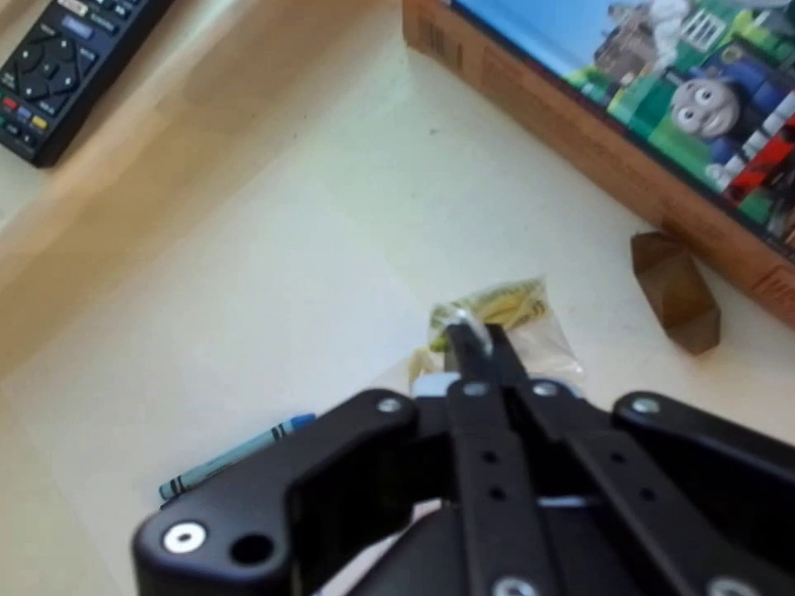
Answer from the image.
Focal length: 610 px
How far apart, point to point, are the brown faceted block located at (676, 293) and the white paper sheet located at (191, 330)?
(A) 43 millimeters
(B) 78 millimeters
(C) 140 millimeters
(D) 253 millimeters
D
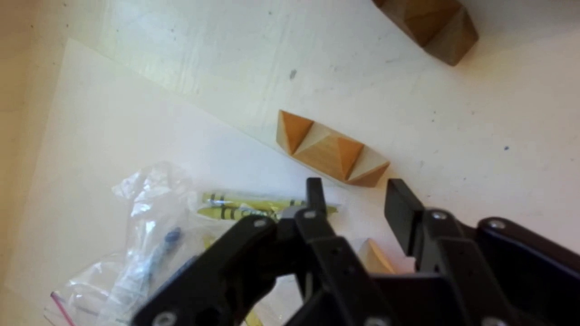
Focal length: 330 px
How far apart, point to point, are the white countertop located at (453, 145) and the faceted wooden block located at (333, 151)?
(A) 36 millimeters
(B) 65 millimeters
B
